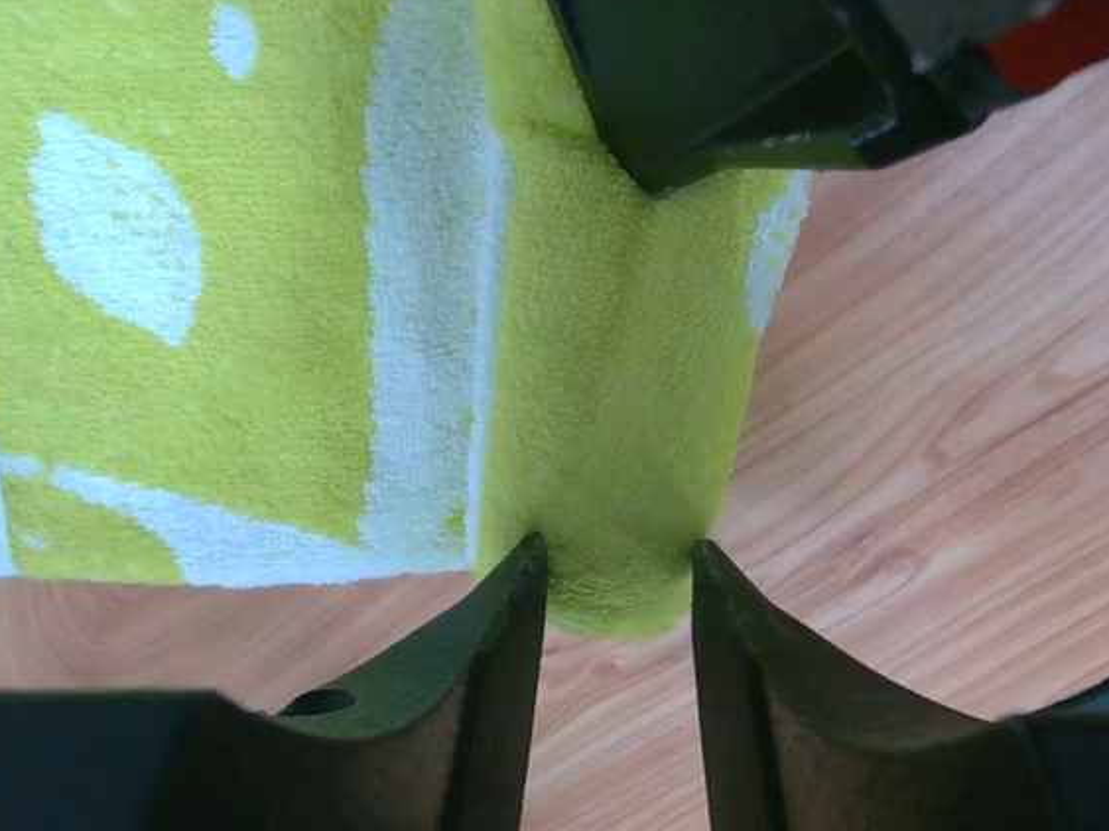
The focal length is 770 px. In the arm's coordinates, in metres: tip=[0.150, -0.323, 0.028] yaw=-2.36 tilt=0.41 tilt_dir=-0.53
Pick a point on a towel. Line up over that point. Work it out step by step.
Towel: at (337, 310)
Where the gripper would land: (619, 558)
Gap right in the image ~ -0.052 m
Gap up in the image ~ 0.046 m
Image right, in the arm's axes = (cos(yaw), sin(yaw)) = (cos(-2.36), sin(-2.36)) = (-0.710, -0.704)
Image up, in the arm's axes = (-sin(yaw), cos(yaw)) = (0.704, -0.710)
Move = gap right * image right + gap up * image up = -0.052 * (-0.710, -0.704) + 0.046 * (0.704, -0.710) = (0.069, 0.004) m
New position = tip + move = (0.150, -0.323) + (0.069, 0.004) = (0.219, -0.319) m
Length of the move = sqrt(0.069**2 + 0.004**2) = 0.069 m
Lined up already (within 0.02 m)? 0.069 >= 0.02, so no
